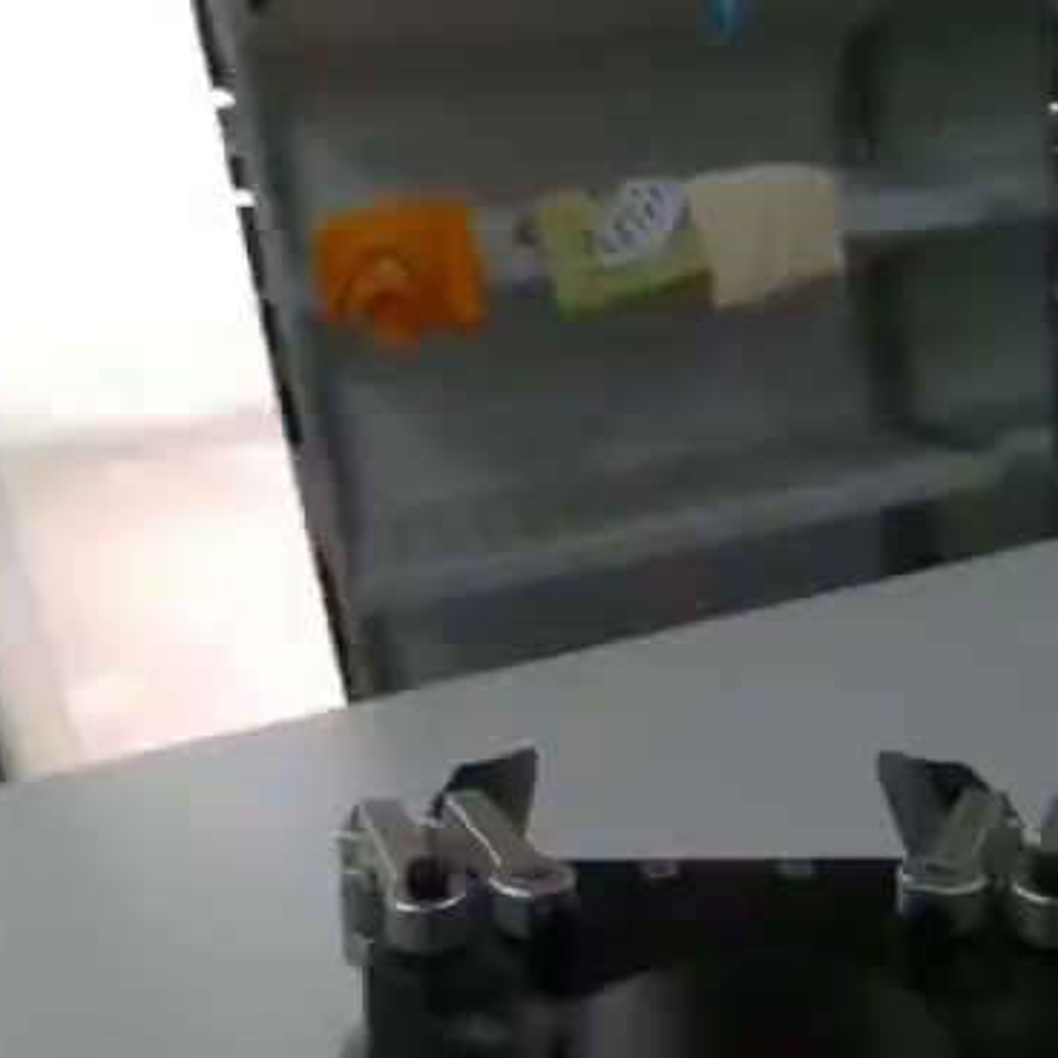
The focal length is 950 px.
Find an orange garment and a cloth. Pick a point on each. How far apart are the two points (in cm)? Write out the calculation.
Orange garment: pixel (398, 268), depth ≈ 104.4 cm
Cloth: pixel (760, 208), depth ≈ 116.4 cm
Difference in the image plane ≈ 42.8 cm
Depth difference = 116.4 - 104.4 = 12.0 cm
Distance = sqrt(difference in the image plane^2 + depth difference^2) = sqrt(42.8^2 + 12.0^2) = 44.5 cm
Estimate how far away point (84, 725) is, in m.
1.680
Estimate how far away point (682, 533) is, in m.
1.193
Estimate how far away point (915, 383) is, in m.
1.550
